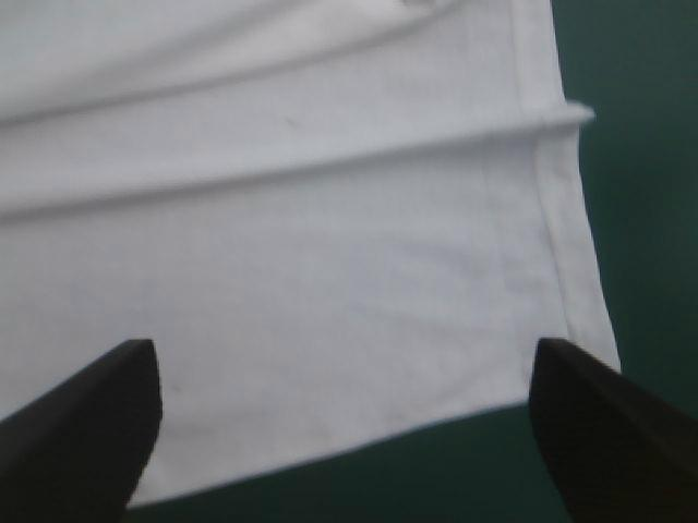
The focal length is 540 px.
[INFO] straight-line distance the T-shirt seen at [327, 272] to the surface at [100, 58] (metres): 0.146
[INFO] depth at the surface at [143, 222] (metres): 0.256
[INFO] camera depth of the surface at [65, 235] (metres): 0.251
